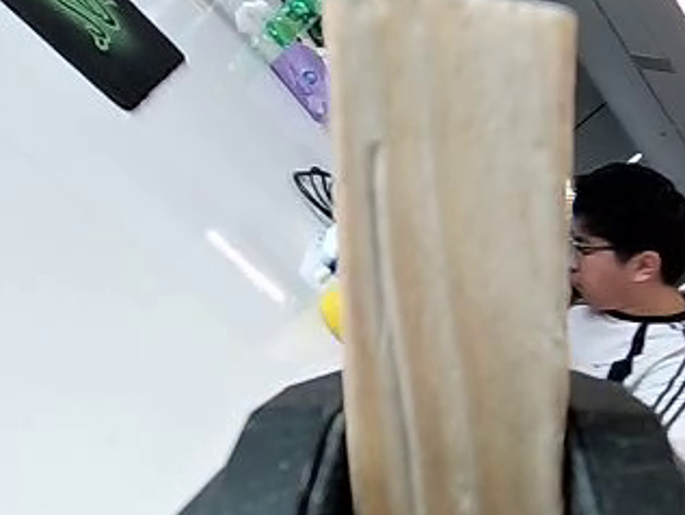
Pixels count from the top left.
**Question:** Let me know the depth of the leg at (457,208). Roughly is fine.
**Answer:** 6 centimetres

**Question:** Let me know the depth of the point at (396,24). Roughly is fine.
**Answer:** 6 centimetres

**Question:** Let me know the depth of the point at (653,293). Roughly is fine.
**Answer:** 108 centimetres

**Question:** Let me know the depth of the point at (454,384). Roughly is fine.
**Answer:** 6 centimetres

